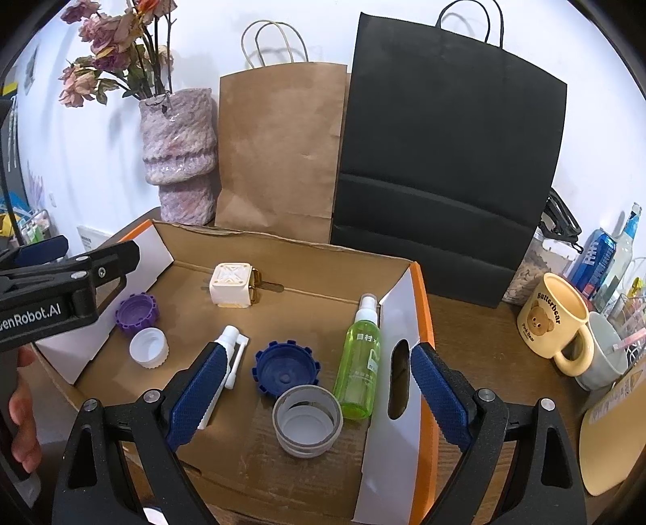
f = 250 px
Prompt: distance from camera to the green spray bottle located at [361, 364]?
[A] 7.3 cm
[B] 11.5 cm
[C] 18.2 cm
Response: C

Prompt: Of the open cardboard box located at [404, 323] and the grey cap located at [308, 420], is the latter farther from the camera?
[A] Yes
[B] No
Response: B

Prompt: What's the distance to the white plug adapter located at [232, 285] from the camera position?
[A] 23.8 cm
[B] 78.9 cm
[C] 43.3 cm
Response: A

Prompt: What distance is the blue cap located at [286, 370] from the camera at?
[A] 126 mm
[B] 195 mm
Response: B

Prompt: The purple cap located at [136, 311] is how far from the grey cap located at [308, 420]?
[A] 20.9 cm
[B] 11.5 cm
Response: A

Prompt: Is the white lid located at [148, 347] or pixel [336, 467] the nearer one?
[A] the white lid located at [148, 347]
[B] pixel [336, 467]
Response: B

